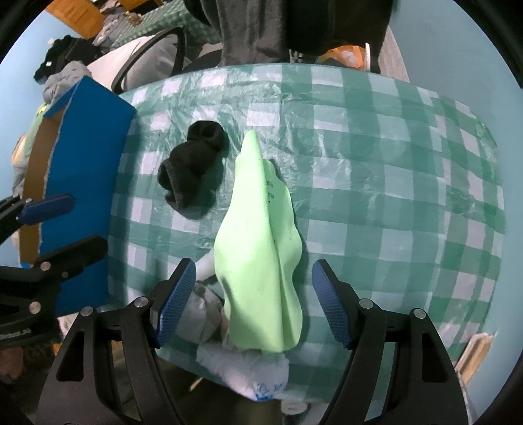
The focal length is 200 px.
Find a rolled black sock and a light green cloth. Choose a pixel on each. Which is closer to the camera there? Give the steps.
Rolled black sock: at (193, 167), depth ≈ 17.7 cm
Light green cloth: at (261, 262), depth ≈ 12.8 cm
Comparison: 12.8 < 17.7
Closer: light green cloth
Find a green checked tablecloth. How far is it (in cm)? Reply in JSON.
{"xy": [392, 183], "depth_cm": 15.8}
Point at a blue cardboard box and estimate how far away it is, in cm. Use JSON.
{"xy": [85, 183], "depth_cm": 18.9}
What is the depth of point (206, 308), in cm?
15.6
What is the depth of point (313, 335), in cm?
16.2
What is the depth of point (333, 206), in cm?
17.1
